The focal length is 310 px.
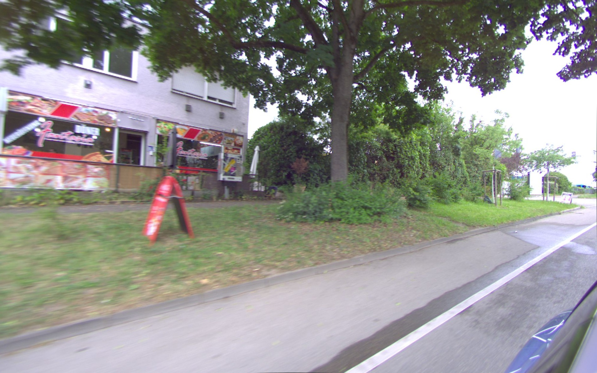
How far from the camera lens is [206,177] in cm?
1181

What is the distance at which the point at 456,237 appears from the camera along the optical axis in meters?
8.70

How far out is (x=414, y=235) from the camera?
7.80 meters

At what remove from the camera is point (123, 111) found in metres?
12.9

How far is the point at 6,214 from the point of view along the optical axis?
564 centimetres

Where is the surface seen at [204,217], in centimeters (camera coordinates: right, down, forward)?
(-202, 75, 692)

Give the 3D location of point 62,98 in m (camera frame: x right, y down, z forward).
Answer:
(-8.67, -3.06, 11.53)

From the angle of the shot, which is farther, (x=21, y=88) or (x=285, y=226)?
(x=21, y=88)

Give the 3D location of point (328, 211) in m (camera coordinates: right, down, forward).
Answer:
(0.82, 0.68, 7.58)

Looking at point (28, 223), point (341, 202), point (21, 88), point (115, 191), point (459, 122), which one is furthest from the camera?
point (459, 122)

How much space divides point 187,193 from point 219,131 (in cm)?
610

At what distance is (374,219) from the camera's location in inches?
316

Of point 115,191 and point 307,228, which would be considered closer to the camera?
point 307,228

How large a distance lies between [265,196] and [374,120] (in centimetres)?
659

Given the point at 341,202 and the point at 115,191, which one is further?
the point at 115,191

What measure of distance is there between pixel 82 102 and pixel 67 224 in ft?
28.8

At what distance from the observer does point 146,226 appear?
17.7ft

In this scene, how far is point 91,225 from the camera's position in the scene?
18.1 feet

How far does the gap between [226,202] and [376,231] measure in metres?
5.26

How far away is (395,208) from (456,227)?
2.25m

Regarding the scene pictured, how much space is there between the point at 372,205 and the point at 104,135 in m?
15.8

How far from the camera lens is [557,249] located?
727 centimetres

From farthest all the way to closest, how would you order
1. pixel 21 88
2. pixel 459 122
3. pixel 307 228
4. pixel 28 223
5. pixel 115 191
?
pixel 459 122 > pixel 21 88 > pixel 115 191 > pixel 307 228 > pixel 28 223
